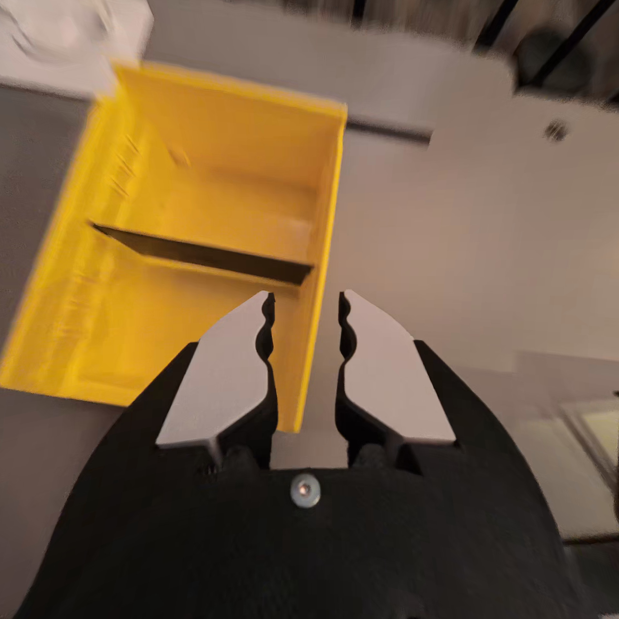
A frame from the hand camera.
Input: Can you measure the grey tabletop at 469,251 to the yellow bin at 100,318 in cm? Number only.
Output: 42.8
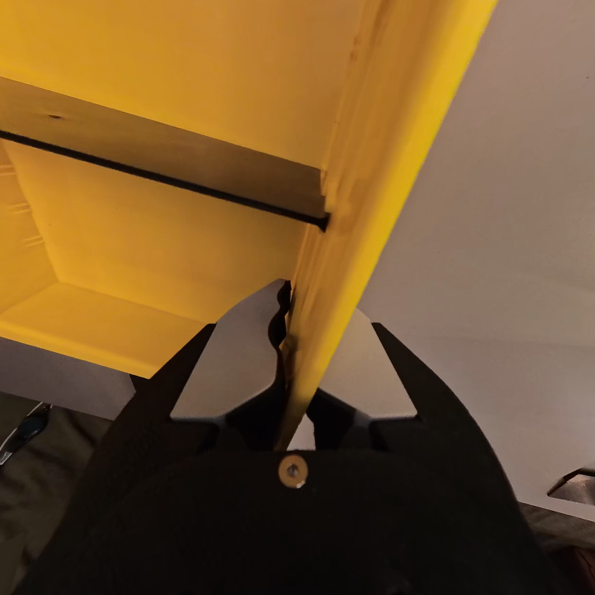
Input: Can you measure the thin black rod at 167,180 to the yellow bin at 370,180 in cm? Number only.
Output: 6.5
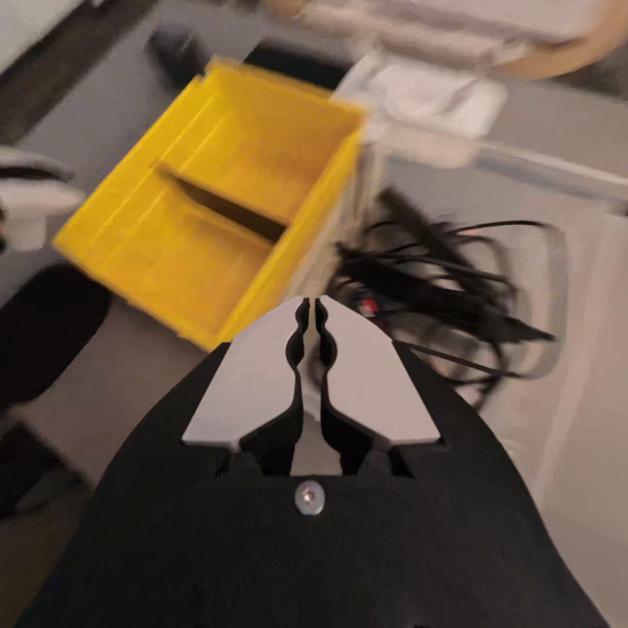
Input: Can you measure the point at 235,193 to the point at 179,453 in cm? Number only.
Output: 39.2
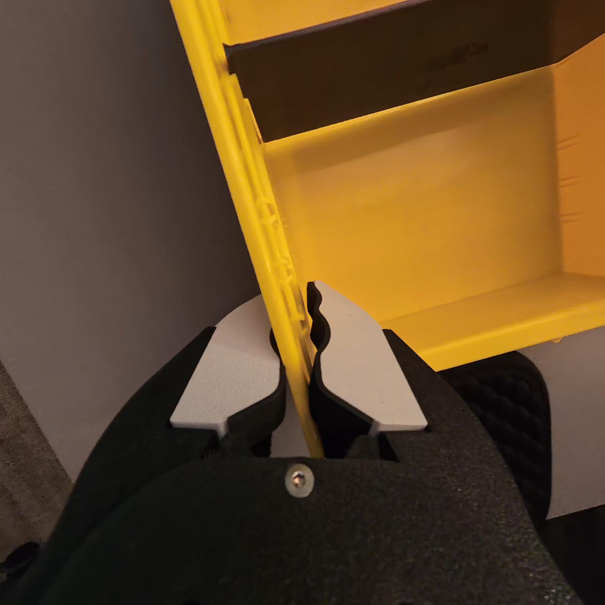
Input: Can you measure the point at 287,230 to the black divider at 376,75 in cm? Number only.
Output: 8.8
